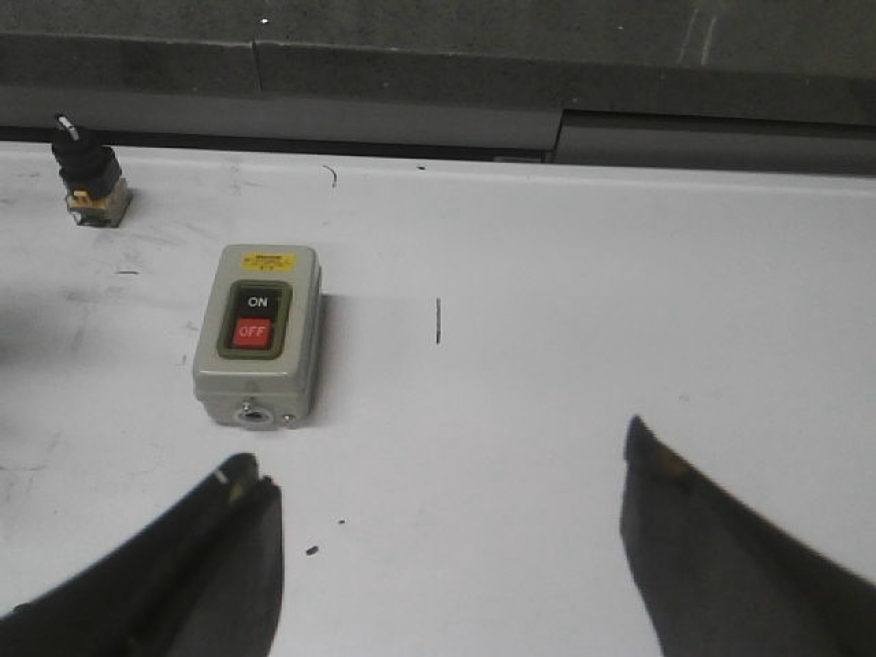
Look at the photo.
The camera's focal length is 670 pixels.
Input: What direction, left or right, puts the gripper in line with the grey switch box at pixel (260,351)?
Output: left
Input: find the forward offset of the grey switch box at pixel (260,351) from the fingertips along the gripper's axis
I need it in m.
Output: about 0.218m
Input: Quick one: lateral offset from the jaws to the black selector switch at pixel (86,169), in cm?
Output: left by 22.7cm
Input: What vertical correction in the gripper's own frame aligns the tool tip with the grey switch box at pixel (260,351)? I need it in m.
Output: down by 0.069m
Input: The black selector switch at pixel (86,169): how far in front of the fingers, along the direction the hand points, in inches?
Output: about 13.4in
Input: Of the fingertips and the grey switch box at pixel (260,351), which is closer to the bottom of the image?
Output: the fingertips
